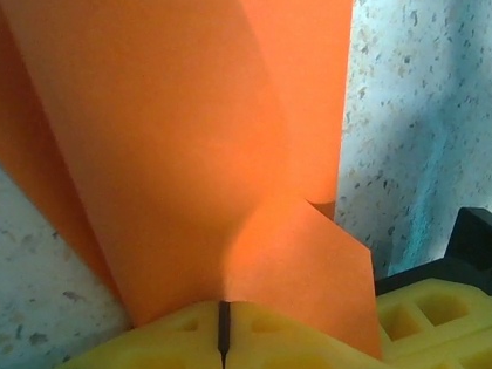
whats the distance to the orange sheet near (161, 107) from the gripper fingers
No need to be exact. Right now, the orange sheet near (161, 107) is 5 centimetres from the gripper tips.
